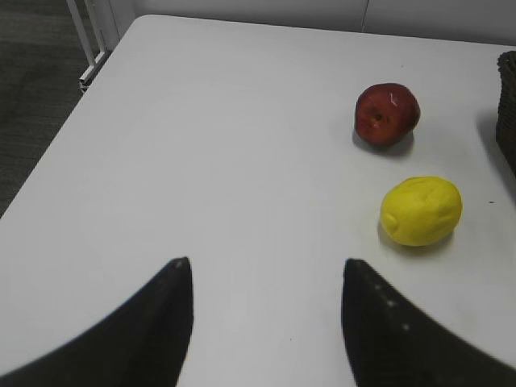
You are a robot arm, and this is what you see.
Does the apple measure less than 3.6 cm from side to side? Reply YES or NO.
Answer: NO
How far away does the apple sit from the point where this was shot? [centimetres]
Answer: 41.3 cm
